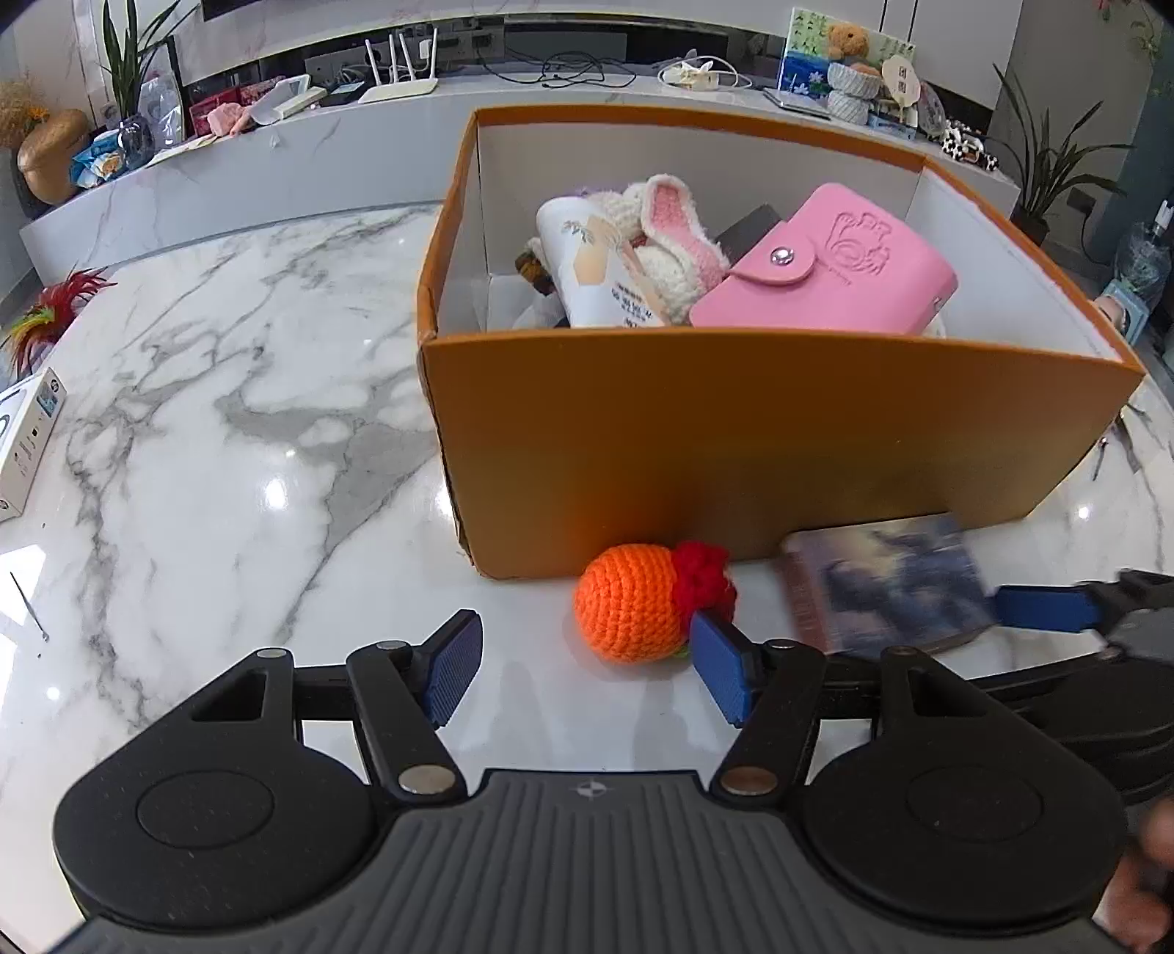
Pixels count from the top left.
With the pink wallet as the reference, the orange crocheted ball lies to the left in the picture.
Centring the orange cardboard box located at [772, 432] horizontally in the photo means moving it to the left.
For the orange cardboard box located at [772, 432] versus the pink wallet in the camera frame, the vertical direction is down.
